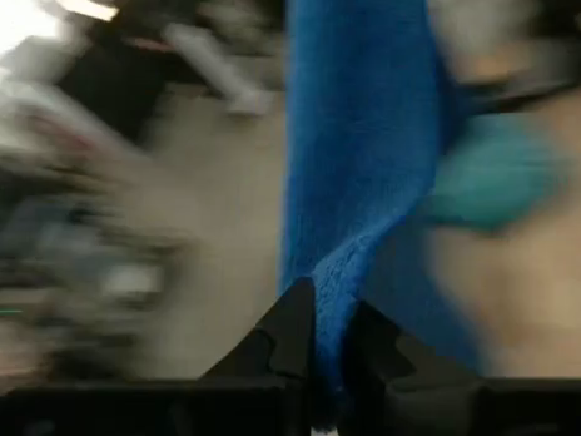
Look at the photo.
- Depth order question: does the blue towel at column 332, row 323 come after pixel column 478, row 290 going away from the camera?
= no
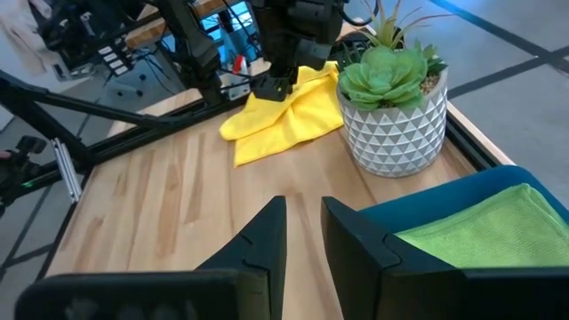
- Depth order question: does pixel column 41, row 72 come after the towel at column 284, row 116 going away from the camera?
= yes
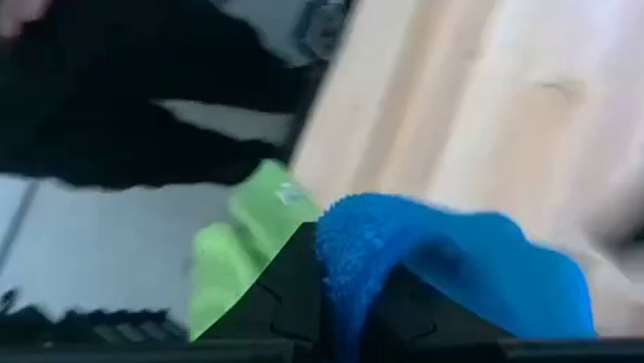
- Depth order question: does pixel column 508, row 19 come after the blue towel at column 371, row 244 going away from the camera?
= yes
